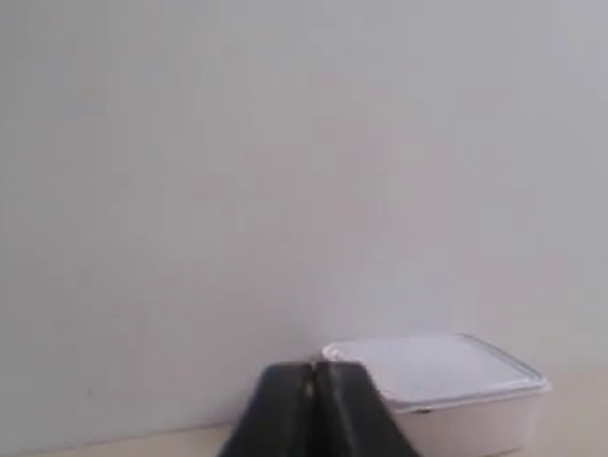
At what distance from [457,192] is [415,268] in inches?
3.23

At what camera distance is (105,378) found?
2.366 feet

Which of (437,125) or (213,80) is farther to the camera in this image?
(437,125)

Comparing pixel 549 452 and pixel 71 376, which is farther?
pixel 549 452

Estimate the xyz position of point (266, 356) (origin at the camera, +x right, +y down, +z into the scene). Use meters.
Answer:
(-0.033, 0.113, 0.788)

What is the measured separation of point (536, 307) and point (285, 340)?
0.292 m

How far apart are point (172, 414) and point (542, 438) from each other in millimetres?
337

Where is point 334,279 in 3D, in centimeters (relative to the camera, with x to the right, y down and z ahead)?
(2.8, 4.5, 80.1)

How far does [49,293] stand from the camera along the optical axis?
0.680 meters

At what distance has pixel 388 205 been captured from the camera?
806mm

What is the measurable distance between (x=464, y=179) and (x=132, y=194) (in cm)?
32.3

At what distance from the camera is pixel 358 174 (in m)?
0.782

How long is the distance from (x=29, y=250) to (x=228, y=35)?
223 mm

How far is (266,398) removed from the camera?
0.346ft

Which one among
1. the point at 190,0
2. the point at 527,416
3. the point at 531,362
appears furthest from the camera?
the point at 531,362

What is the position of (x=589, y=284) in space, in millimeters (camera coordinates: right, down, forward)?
(305, 60, 958)

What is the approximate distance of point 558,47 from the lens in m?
0.850

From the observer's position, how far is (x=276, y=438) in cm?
9.5

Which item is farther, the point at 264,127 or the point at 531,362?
the point at 531,362

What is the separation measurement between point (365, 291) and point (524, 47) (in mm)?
273

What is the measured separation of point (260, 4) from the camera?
0.696 m

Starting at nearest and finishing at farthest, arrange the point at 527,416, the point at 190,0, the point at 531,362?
the point at 190,0
the point at 527,416
the point at 531,362

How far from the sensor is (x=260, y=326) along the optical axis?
777mm
